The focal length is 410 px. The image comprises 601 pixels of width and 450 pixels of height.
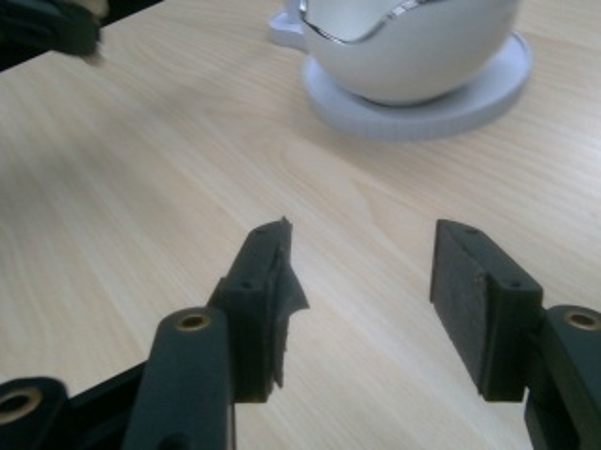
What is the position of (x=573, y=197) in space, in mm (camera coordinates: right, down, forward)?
(145, -15, 208)

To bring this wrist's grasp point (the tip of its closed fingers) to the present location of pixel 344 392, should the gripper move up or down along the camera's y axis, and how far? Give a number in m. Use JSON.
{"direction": "down", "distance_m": 0.064}

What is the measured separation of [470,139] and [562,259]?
0.098m

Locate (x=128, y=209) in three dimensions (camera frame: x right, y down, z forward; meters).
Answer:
(-0.114, -0.011, 0.279)

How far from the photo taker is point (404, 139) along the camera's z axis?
264 mm

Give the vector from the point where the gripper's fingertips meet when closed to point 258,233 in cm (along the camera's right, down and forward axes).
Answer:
(-2.6, -0.4, -1.2)

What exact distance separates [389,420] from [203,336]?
12.2cm

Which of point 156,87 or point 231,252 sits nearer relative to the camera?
point 231,252

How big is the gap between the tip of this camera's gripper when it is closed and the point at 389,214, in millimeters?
122

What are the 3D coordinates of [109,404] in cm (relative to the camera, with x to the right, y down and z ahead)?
(-3.0, 2.8, 6.5)

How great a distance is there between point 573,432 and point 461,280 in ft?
0.110

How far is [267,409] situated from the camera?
6.84 inches

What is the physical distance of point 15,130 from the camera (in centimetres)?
38.6

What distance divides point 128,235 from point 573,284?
0.248 meters

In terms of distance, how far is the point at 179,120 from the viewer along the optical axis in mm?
338

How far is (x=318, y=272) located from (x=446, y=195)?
86 mm

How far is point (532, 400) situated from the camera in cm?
7.0

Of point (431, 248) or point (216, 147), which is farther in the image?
point (216, 147)

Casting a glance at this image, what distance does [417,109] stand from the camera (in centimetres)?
26.0

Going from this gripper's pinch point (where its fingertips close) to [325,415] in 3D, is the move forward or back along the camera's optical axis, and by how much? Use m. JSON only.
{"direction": "forward", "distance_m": 0.055}

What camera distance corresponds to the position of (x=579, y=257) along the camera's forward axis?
0.609 feet

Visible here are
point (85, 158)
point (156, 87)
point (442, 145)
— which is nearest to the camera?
point (442, 145)

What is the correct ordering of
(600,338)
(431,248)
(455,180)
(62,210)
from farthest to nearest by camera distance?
(62,210) > (455,180) > (431,248) > (600,338)

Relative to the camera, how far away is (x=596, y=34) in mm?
300

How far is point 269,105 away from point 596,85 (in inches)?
9.15

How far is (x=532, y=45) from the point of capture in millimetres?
306

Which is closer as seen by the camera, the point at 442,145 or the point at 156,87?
the point at 442,145
